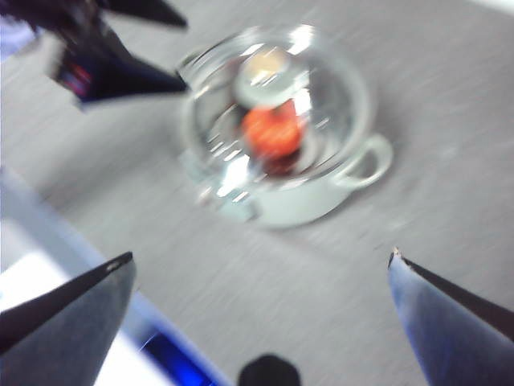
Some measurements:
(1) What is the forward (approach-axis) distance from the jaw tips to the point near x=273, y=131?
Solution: In the pointing direction, the distance still to close between the jaws and the point near x=273, y=131 is 34.2 centimetres.
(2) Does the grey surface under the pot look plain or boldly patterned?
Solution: Mostly plain grey
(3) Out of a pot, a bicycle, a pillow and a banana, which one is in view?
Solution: Pot
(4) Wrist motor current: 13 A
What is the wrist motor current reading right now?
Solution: 13 A
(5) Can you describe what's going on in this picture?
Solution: A pale pot with a loop handle sits on a grey surface, holding a bright orange-red item and a pale rounded one. A dark gripper-like shape reaches in from the upper left, and something with a white area and a blue edge fills the lower left corner. The view is rather blurry, with gripper parts showing along the bottom.
